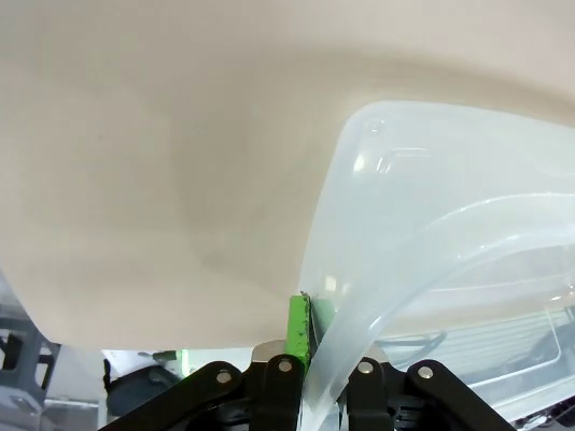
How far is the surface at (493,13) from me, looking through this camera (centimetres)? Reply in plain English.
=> That's 13.9 cm.
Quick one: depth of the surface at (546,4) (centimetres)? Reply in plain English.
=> Roughly 13.5 cm.
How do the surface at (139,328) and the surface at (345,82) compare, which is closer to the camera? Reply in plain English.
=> The surface at (345,82) is the nearer one.
